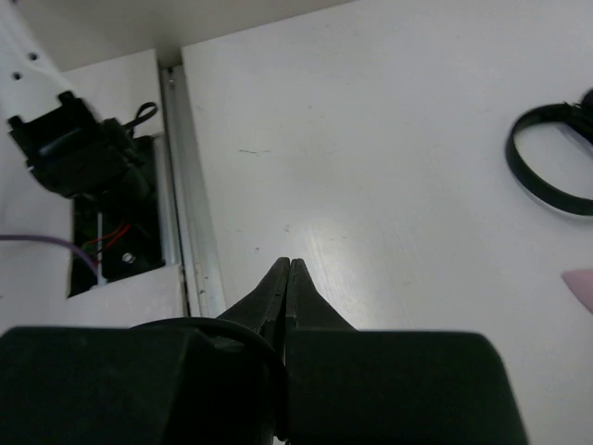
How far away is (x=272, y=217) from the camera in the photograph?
0.423 metres

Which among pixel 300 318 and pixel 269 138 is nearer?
pixel 300 318

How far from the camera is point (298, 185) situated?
0.440 metres

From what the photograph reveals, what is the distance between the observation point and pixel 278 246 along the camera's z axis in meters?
0.404

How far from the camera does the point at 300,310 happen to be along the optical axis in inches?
3.55

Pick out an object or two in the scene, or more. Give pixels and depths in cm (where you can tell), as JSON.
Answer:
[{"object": "cable", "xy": [213, 324]}, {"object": "metal rail", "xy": [190, 241], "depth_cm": 42.5}]

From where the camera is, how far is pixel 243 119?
50.5 centimetres

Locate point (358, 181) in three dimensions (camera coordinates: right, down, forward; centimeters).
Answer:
(6.4, -4.6, 43.5)

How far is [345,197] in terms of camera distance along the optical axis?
426 millimetres

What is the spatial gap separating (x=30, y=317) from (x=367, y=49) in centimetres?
55.9

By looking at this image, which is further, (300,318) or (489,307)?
(489,307)

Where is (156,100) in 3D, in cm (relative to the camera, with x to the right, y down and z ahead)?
(-21.7, -17.5, 53.0)

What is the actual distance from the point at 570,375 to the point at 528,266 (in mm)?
102

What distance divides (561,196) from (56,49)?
711 mm

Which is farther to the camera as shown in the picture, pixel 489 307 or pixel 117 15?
pixel 117 15

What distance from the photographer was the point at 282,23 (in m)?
0.603

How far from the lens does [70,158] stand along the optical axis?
32.0 centimetres

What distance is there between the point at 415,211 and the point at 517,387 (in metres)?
0.191
